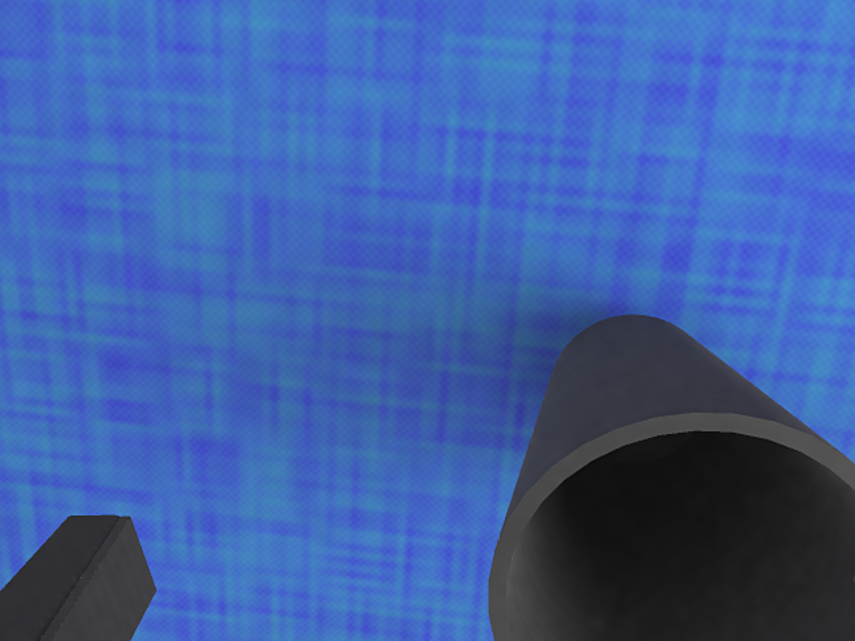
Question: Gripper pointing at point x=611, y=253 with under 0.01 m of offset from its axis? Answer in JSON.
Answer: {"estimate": false}

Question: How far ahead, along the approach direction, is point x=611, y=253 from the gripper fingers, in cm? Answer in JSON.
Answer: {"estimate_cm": 11.6}

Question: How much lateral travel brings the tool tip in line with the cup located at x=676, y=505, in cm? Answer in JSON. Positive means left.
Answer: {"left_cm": -4.7}

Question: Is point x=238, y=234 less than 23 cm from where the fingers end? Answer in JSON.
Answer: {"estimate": true}

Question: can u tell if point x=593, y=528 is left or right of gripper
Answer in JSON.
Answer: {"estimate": "right"}

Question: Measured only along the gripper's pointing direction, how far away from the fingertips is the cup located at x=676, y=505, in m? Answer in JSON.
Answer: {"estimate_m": 0.074}

